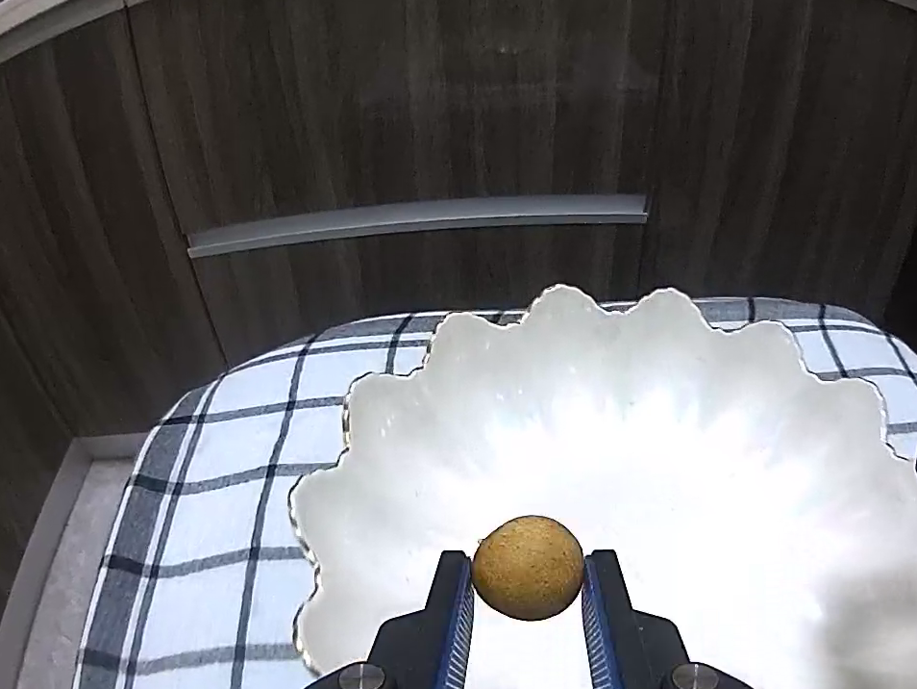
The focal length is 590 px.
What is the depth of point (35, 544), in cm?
69.7
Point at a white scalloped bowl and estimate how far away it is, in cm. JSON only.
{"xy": [760, 512], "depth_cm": 28.5}
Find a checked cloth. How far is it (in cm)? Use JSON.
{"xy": [205, 573], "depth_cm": 25.7}
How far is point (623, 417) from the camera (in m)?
0.320
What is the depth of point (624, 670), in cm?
8.2
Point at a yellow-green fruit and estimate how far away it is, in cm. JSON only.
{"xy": [525, 569], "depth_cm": 10.9}
